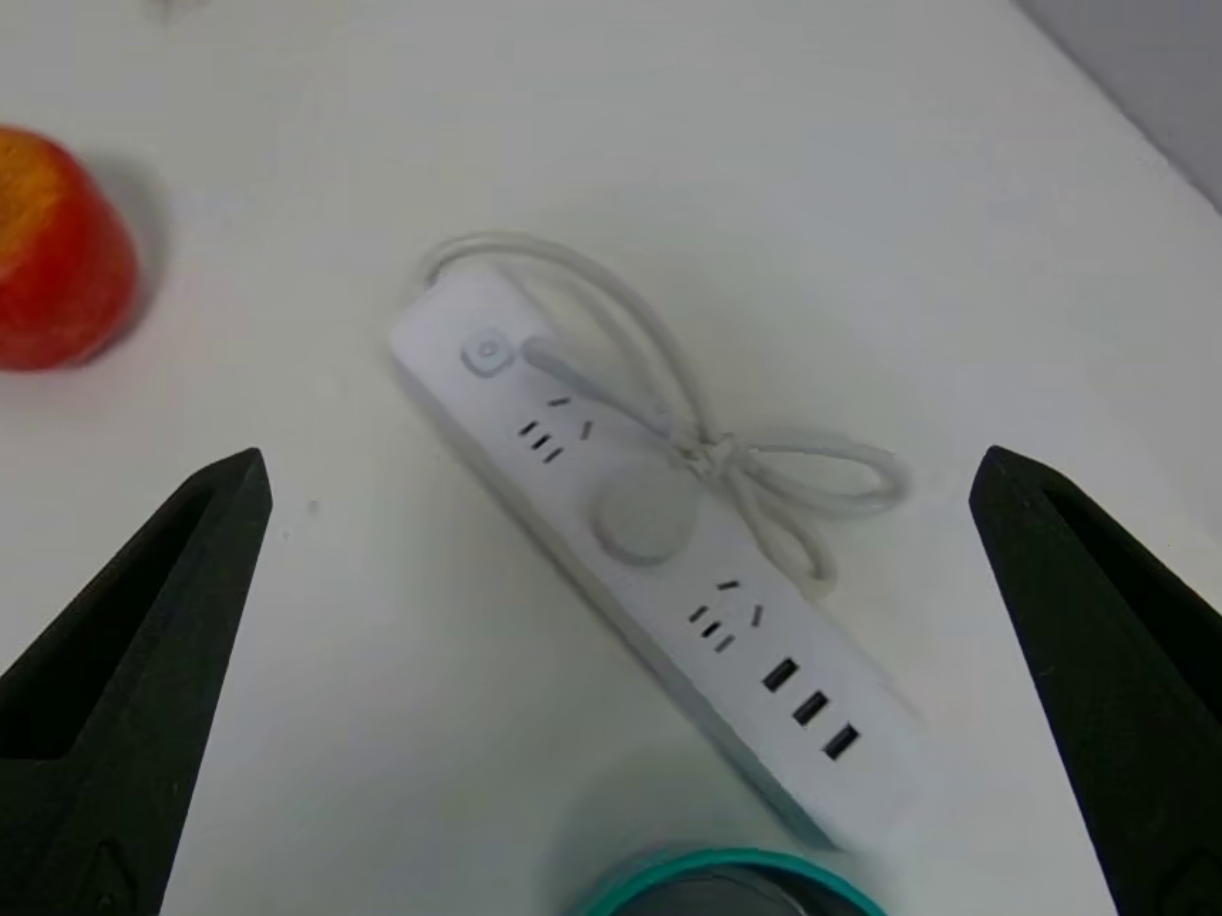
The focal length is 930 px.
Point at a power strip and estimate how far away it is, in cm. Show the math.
Pixel: (780, 687)
Endpoints: (422, 296), (898, 816)
Size in the image = √((898 − 422)² + (816 − 296)²) = 705 px
True size ≈ 23.7 cm
Depth = focal length × true size / size in the image = 930 × 23.7 / 705 = 31.3 cm
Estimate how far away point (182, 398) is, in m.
0.349
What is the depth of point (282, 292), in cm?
36.2
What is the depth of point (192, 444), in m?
0.344
